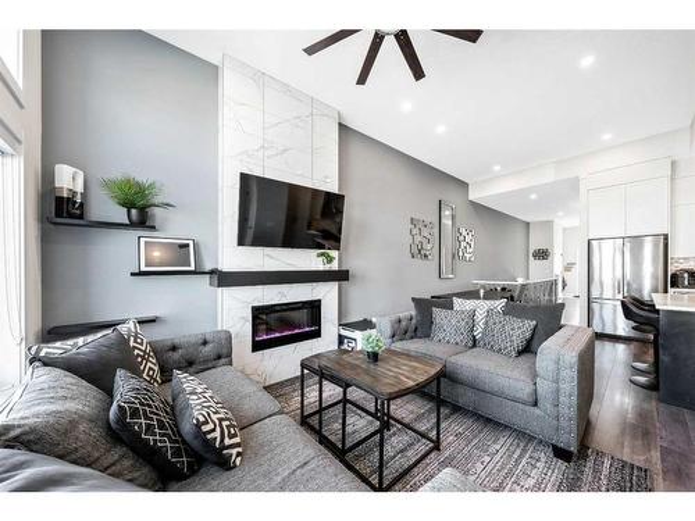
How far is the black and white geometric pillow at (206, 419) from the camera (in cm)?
102.5
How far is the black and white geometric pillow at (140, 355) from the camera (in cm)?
158.8
